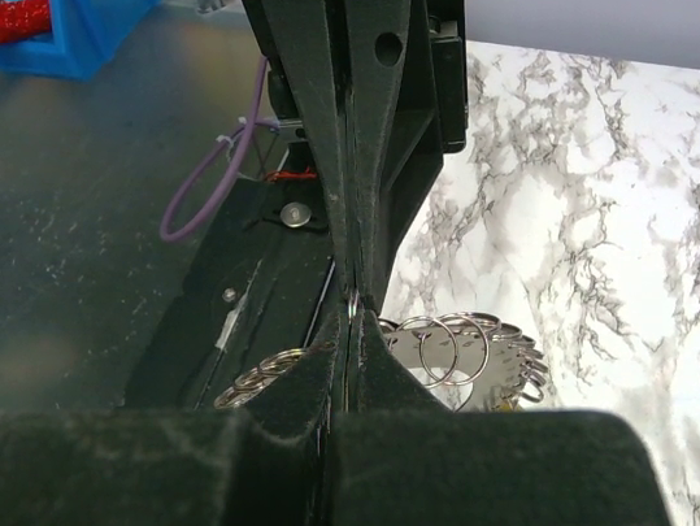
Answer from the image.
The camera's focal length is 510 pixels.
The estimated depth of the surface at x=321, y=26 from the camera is 0.146 m.
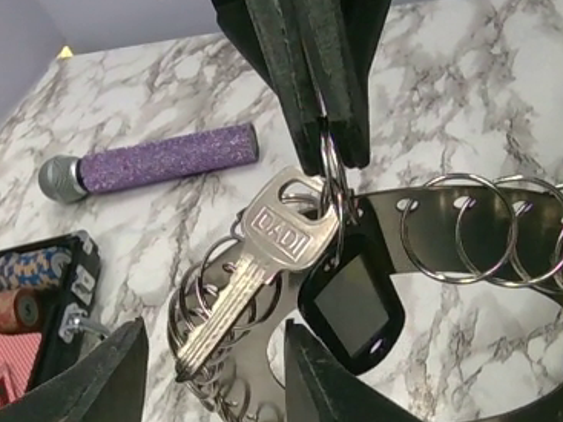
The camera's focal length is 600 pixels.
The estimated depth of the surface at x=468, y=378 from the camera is 0.376 m.
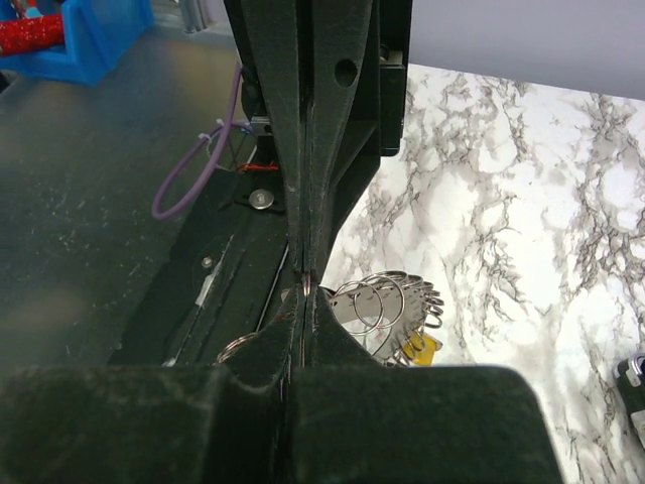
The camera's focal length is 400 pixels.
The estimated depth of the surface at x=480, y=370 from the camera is 0.034 m.
